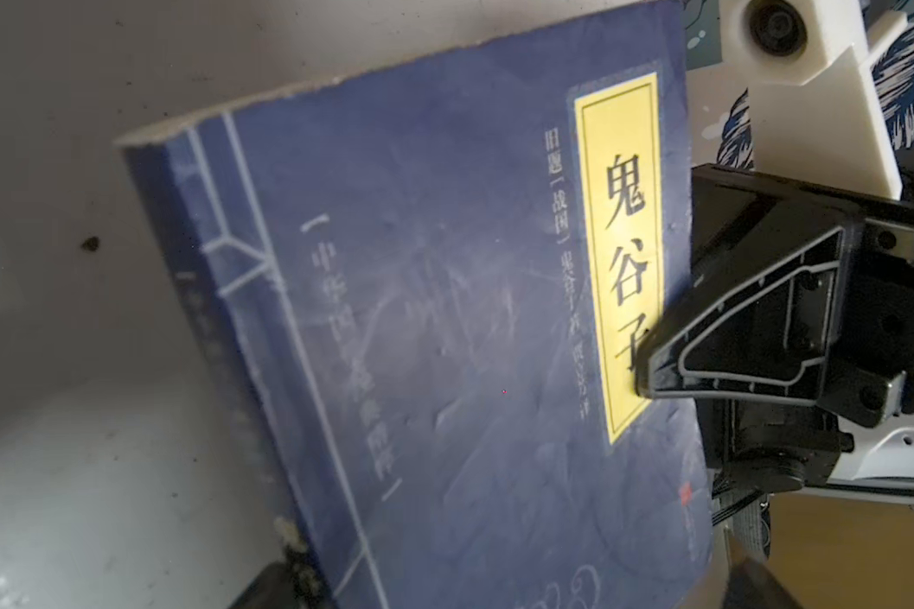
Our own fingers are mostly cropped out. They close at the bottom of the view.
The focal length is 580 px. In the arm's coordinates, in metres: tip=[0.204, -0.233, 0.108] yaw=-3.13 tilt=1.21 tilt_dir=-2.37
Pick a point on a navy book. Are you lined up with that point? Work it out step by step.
Navy book: at (424, 239)
Where the gripper would land if it went straight down: (368, 570)
Error right in the image ~ -0.007 m (measured parallel to the ground, though from here the point appears right of the landing spot)
Error up in the image ~ 0.054 m
Image right, in the arm's axes = (cos(yaw), sin(yaw)) = (cos(-3.13), sin(-3.13)) = (-1.000, -0.012)
Image up, in the arm's axes = (-sin(yaw), cos(yaw)) = (0.012, -1.000)
Move = error right * image right + error up * image up = -0.007 * (-1.000, -0.012) + 0.054 * (0.012, -1.000) = (0.008, -0.054) m
New position = tip + move = (0.204, -0.233) + (0.008, -0.054) = (0.212, -0.287) m
Distance to move = sqrt(0.008**2 + (-0.054)**2) = 0.055 m
Lined up (within 0.02 m)? 0.055 >= 0.02, so no
